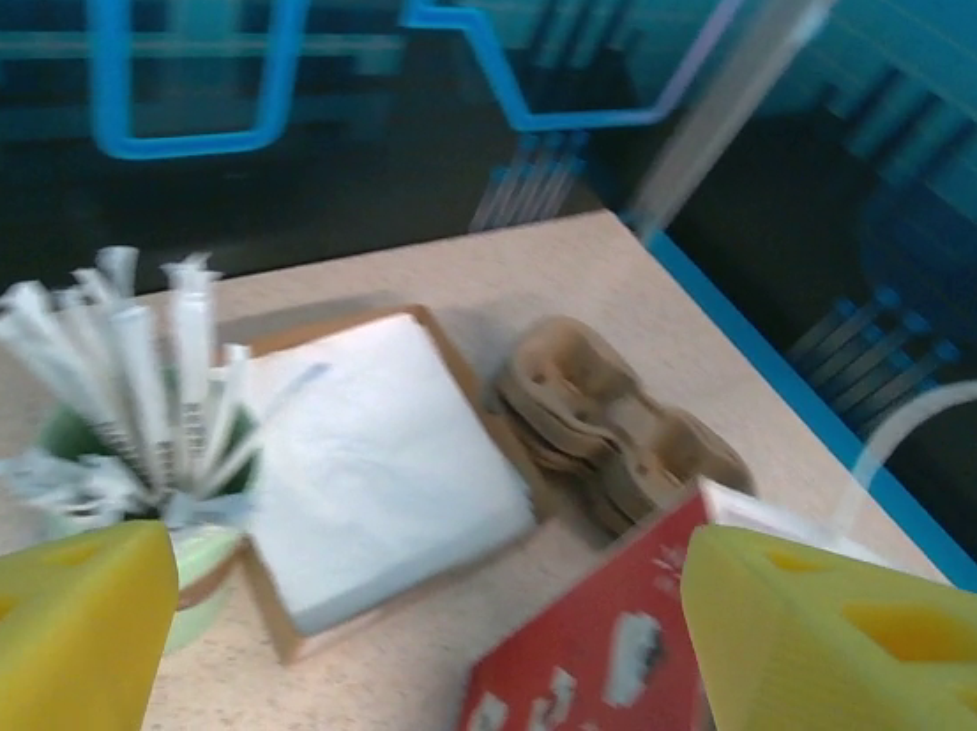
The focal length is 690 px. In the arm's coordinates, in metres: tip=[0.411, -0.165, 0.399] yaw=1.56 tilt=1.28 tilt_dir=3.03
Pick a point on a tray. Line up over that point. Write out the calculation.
Tray: at (384, 467)
Going straight down, the gripper lands: below the image
Error right in the image ≈ 0.077 m
Error up in the image ≈ 0.238 m
Image right, in the arm's axes = (cos(yaw), sin(yaw)) = (cos(1.56), sin(1.56)) = (0.011, 1.000)
Image up, in the arm's axes = (-sin(yaw), cos(yaw)) = (-1.000, 0.011)
Move = error right · image right + error up · image up = 0.077 · (0.011, 1.000) + 0.238 · (-1.000, 0.011) = (-0.237, 0.080) m
Goal = tip + move = (0.411, -0.165) + (-0.237, 0.080) = (0.174, -0.085) m
Distance to move = √((-0.237)² + 0.080²) = 0.250 m
Lined up already (within 0.02 m)? 0.250 ≥ 0.02, so no
